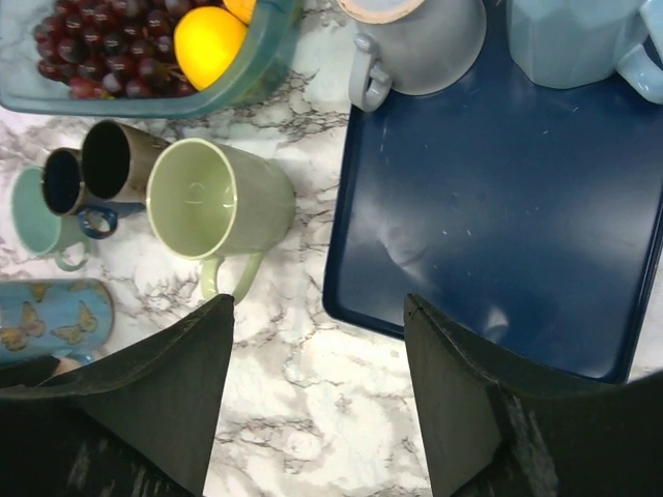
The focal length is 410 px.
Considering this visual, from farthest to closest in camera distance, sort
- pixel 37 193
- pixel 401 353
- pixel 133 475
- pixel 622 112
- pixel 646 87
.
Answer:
pixel 37 193 → pixel 401 353 → pixel 622 112 → pixel 646 87 → pixel 133 475

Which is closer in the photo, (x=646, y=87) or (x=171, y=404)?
(x=171, y=404)

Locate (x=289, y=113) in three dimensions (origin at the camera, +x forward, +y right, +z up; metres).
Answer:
(0.356, -0.039, 0.120)

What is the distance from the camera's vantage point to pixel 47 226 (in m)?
0.457

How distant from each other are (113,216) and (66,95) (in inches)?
6.04

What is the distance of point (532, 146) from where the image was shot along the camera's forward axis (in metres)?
0.274

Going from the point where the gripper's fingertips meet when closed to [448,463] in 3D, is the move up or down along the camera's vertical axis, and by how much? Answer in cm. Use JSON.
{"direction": "down", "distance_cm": 2.8}

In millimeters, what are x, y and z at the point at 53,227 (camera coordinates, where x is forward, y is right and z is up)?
(461, -322, 27)

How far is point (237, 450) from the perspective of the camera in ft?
1.300

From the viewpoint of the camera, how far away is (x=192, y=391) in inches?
4.11

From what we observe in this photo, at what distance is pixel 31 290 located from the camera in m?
0.400

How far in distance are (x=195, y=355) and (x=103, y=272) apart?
43.1cm

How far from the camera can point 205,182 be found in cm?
34.2

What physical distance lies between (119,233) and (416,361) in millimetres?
428

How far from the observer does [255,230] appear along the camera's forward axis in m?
0.306

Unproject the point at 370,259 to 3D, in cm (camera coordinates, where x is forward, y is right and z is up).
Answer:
(32.6, 2.9, -0.7)

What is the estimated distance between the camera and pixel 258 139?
370mm

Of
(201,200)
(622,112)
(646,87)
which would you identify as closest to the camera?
(646,87)

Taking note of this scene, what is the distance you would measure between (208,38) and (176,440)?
308 millimetres

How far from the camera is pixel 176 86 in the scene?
1.163 ft

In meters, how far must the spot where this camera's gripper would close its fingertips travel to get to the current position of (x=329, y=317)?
0.201

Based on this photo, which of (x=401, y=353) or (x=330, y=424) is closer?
(x=401, y=353)

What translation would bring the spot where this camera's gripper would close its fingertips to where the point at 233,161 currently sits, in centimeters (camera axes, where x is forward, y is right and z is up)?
(13.2, -6.4, 8.2)

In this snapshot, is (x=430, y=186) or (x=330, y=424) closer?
(x=430, y=186)

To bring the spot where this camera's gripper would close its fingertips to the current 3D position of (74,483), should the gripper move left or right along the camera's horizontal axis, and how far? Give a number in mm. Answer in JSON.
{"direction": "left", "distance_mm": 34}

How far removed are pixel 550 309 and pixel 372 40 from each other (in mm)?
209

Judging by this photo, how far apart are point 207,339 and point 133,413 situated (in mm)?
43
